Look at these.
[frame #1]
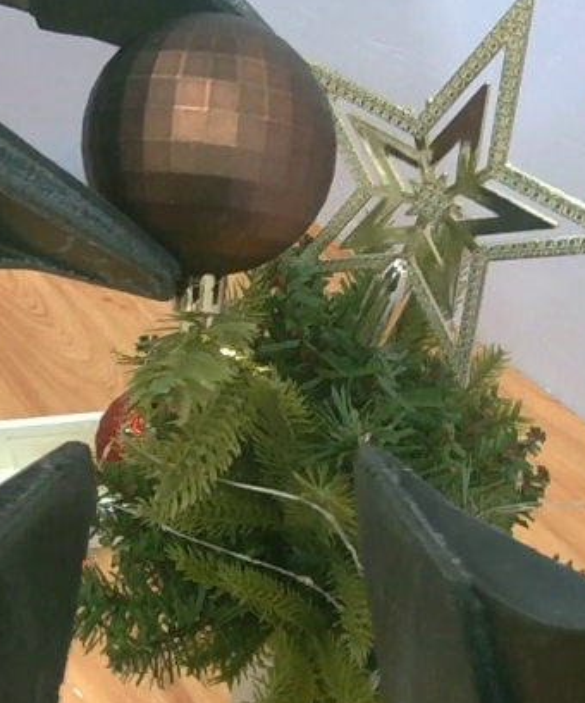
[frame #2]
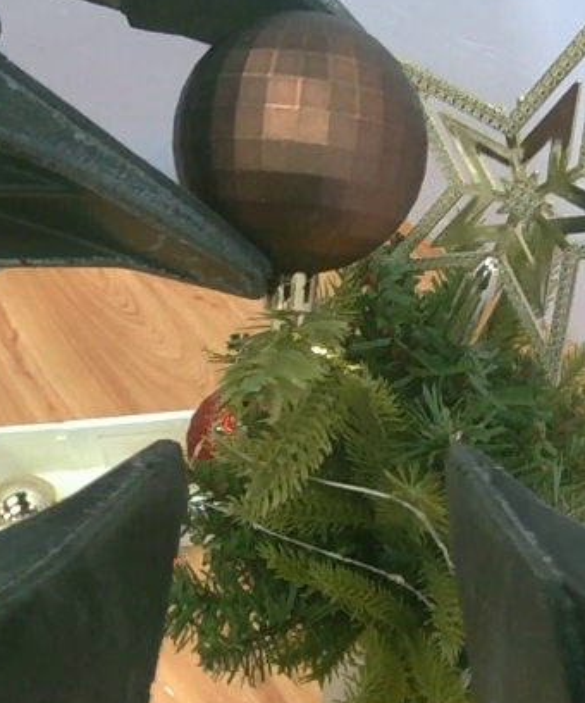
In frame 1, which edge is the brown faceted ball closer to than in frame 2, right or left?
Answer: Left
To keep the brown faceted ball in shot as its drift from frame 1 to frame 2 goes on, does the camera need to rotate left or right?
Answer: Right
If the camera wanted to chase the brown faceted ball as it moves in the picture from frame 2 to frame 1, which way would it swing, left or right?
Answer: Left
